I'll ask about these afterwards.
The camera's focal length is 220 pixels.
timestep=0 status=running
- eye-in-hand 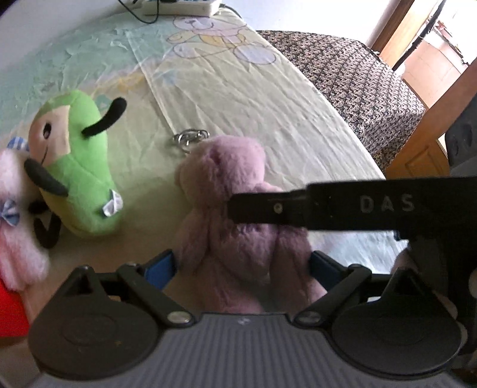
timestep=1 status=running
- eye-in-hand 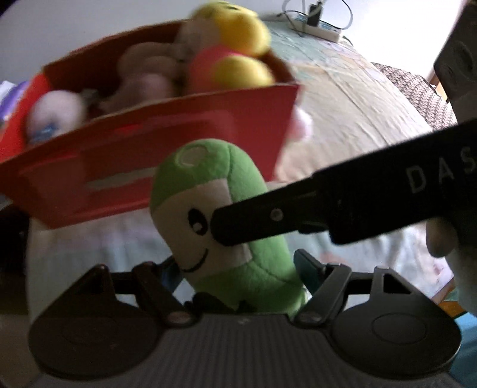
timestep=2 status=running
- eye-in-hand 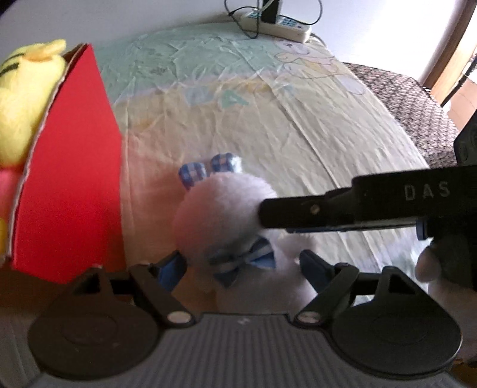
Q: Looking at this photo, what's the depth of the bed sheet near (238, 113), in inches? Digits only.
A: 10.3
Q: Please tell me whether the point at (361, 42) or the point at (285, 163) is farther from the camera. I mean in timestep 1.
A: point at (361, 42)
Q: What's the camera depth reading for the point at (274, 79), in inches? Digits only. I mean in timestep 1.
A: 6.4
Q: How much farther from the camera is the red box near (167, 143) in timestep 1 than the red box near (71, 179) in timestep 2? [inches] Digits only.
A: 2.3
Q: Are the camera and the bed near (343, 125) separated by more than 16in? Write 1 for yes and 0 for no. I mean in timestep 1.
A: 0
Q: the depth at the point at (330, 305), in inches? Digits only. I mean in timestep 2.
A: 2.6
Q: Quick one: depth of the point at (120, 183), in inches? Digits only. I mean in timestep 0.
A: 7.0
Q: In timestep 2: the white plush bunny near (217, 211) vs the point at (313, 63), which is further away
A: point at (313, 63)
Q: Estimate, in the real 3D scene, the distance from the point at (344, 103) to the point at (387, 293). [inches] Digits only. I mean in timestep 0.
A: 20.8
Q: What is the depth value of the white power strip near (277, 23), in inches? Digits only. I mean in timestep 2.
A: 14.8
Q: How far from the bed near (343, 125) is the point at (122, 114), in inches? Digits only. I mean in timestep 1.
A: 12.2
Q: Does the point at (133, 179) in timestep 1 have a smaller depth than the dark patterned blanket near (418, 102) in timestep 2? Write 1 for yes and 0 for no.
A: 1
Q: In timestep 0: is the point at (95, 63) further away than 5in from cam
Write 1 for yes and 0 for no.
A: 1
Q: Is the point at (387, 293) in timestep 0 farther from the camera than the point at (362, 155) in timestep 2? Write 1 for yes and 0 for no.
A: 0
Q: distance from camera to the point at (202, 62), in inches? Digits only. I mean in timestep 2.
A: 12.6
